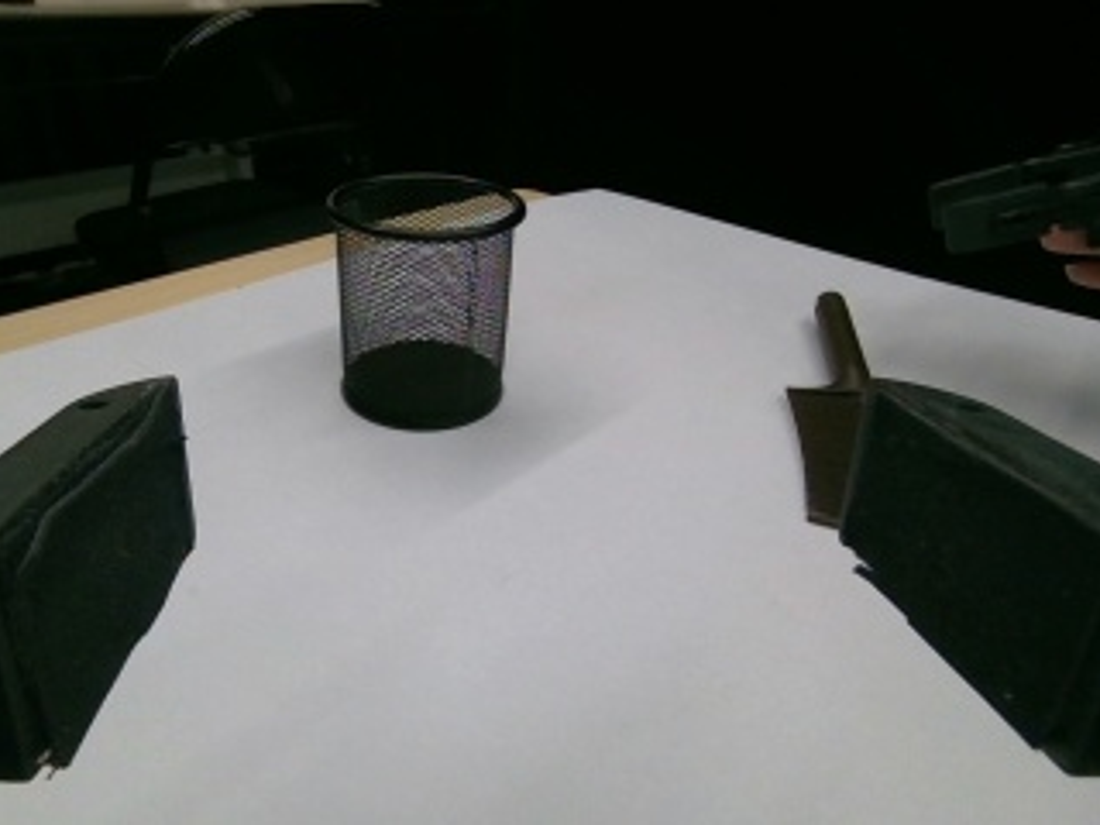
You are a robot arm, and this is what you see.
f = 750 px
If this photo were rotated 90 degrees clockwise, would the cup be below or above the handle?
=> above
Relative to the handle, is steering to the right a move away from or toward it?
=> toward
